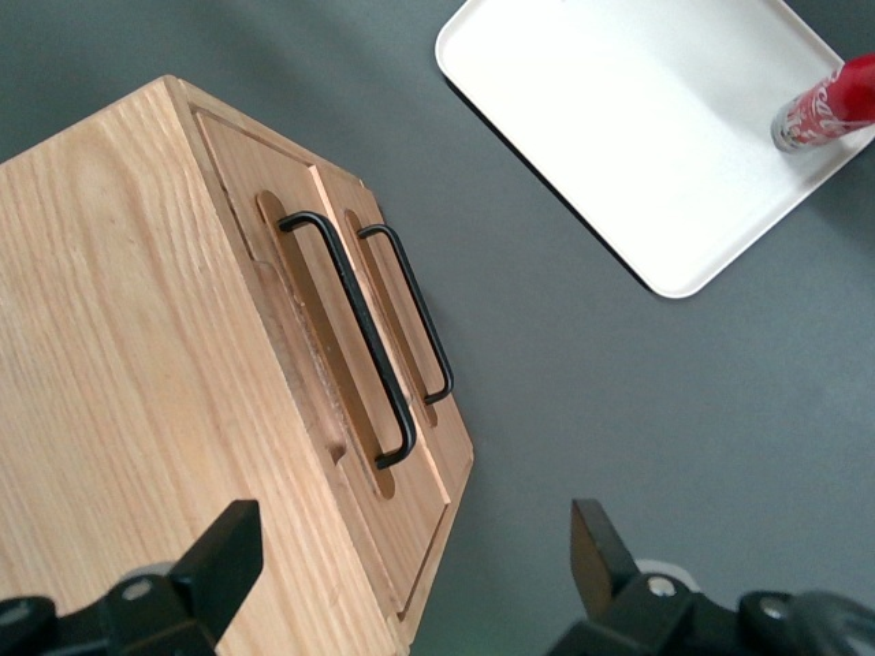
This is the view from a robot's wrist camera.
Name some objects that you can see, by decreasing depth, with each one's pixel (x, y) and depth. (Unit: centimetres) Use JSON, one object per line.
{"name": "white tray", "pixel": [651, 119], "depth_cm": 53.3}
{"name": "red and white can", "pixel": [844, 103], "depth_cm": 40.3}
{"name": "wooden cabinet", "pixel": [198, 315], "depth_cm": 27.7}

